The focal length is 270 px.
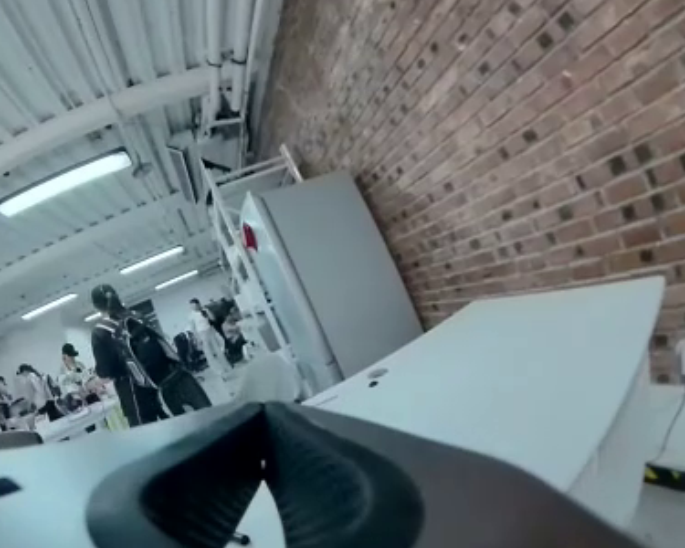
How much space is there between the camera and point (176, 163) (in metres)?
2.28

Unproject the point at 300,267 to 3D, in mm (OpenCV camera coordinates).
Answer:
(-182, -27, 1204)

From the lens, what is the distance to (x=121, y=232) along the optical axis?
3.00 m

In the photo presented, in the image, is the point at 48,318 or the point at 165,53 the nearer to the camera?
the point at 165,53

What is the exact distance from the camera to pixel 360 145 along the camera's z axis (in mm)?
1344

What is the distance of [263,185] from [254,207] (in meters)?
0.85

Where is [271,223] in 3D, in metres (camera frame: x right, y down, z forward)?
(-0.310, -0.224, 1.179)

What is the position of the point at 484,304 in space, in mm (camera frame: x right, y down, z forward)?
(479, 100, 921)

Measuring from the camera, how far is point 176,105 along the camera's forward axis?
1868 millimetres

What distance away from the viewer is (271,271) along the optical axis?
136.7cm

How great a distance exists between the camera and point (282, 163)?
1.87m

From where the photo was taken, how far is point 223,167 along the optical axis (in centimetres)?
227.8

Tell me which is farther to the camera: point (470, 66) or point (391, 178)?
point (391, 178)

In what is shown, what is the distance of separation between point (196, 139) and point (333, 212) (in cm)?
177.4

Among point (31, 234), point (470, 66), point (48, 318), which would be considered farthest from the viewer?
point (48, 318)

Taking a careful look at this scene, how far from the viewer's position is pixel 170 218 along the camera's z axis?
3.35 metres

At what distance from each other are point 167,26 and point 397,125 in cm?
163.8

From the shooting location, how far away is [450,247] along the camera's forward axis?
1176mm

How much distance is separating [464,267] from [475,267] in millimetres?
54

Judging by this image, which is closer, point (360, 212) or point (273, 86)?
point (360, 212)

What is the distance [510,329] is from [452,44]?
0.86 metres

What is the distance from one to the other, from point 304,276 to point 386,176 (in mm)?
621

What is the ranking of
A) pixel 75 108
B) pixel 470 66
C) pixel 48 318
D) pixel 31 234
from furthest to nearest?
pixel 48 318
pixel 31 234
pixel 75 108
pixel 470 66
